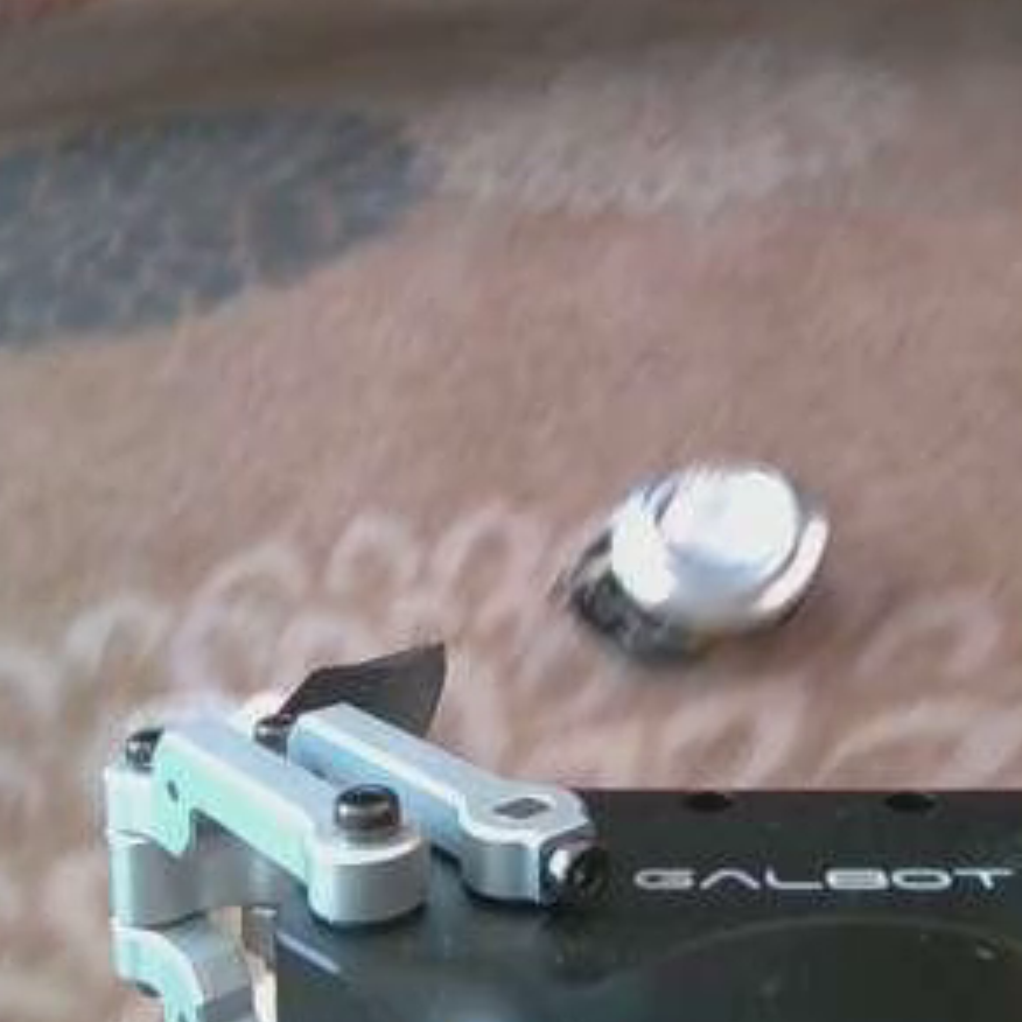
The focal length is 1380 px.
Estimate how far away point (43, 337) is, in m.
0.686
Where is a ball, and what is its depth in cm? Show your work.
Location: (705, 551)
Endpoints: (626, 653), (779, 471)
Span in pixels = √((779 - 626)² + (653 - 471)²) = 238 px
Physical span ≈ 7.6 cm
Distance from the camera = focal length · physical span / span in pixels = 1380 · 7.6 / 238 = 44.1 cm
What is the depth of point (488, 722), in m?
0.418
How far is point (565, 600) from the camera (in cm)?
42.6
